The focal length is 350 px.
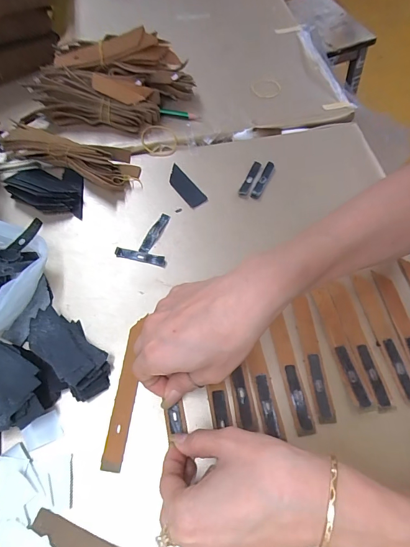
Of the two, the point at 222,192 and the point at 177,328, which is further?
the point at 222,192

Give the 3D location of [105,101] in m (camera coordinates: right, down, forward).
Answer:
(-0.121, -0.209, 0.422)

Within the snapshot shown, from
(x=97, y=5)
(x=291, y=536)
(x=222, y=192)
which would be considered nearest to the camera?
(x=291, y=536)

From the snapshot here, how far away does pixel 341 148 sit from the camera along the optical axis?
0.43 metres

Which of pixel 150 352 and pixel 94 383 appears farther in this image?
pixel 94 383

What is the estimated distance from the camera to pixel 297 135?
0.45 metres

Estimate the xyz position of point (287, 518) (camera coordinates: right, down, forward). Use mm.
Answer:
(44, 132, 188)

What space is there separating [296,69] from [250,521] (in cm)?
55.7

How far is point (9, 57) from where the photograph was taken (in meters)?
0.45

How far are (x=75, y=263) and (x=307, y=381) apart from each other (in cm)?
25.0

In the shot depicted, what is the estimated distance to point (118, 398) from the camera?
0.972ft

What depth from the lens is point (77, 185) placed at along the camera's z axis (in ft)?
1.30

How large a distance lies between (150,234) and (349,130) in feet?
0.94

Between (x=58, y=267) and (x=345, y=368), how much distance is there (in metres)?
0.29

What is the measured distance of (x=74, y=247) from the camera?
0.36 meters

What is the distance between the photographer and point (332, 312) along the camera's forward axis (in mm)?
328

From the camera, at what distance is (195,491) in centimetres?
20.4

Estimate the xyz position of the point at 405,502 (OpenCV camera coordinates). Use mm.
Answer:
(110, 126, 192)

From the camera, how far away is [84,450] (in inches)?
10.92

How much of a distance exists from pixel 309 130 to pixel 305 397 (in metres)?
0.33

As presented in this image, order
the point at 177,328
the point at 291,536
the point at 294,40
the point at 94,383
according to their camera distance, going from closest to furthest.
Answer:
the point at 291,536
the point at 177,328
the point at 94,383
the point at 294,40

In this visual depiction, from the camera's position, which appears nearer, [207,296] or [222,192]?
[207,296]

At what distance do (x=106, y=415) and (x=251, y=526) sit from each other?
0.15 m
